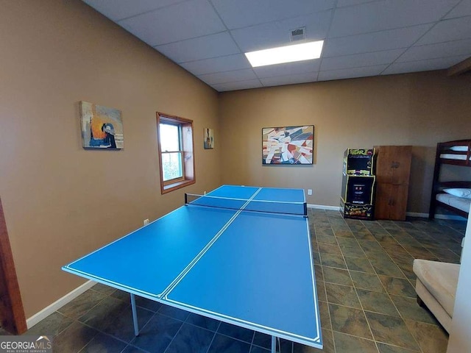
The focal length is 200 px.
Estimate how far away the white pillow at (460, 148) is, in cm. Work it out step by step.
Edges: (449, 148), (468, 148)
Actual size ~ 29.1 cm
Size in pixels = 468 - 449 = 19 px
Depth = focal length * actual size / size in pixels = 200 * 29.1 / 19 = 306.3 cm
